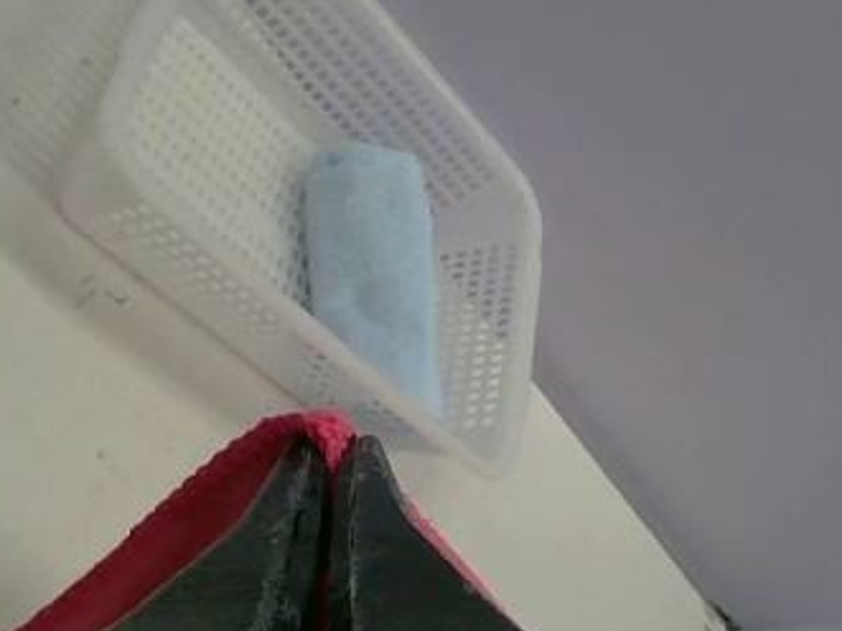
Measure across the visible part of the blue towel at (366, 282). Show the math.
True size ≈ 8.1 cm
Endpoints: (311, 286), (433, 278)
Size in pixels = sqrt((433 - 311)^2 + (286 - 278)^2) = 122 px
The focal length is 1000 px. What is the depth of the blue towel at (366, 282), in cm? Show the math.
Depth = focal length * true size / size in pixels = 1000 * 8.1 / 122 = 66.4 cm
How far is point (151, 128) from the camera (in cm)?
61.4
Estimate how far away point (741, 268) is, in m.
0.782
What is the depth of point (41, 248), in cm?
52.9
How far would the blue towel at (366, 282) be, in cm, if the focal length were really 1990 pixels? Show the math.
Depth = focal length * true size / size in pixels = 1990 * 8.1 / 122 = 132.1 cm
